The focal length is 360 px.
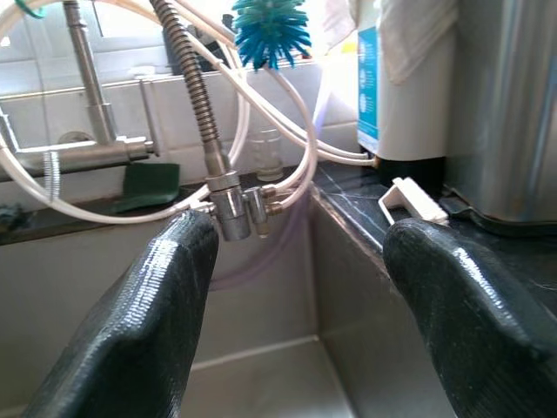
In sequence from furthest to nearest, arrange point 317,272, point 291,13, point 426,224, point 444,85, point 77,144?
point 317,272 → point 77,144 → point 444,85 → point 291,13 → point 426,224

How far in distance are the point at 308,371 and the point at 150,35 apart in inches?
18.42

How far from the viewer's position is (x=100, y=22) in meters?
0.42

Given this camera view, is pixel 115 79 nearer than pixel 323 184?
No

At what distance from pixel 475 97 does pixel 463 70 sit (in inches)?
1.18

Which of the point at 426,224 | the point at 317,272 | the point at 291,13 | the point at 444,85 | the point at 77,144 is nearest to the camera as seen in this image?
the point at 426,224

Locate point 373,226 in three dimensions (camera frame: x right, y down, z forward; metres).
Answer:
(0.072, 0.016, 0.273)

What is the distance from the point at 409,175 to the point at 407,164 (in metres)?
0.01

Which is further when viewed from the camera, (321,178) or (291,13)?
(321,178)

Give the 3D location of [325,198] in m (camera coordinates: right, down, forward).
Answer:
(0.043, -0.009, 0.346)

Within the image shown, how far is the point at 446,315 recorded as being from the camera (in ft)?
0.24

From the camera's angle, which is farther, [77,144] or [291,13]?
[77,144]

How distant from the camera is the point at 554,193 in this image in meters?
0.22

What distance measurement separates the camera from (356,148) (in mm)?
431

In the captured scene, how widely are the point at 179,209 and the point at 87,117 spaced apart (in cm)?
14.3

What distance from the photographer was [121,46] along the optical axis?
433mm

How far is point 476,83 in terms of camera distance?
0.802 ft

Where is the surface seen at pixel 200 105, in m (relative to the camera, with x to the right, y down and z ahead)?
(-0.057, -0.071, 0.243)

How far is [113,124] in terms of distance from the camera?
0.35 m

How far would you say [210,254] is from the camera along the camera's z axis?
0.10 metres

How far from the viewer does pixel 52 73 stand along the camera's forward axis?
1.373 feet

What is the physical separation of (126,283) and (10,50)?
1.622 feet

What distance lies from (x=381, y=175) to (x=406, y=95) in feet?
0.28
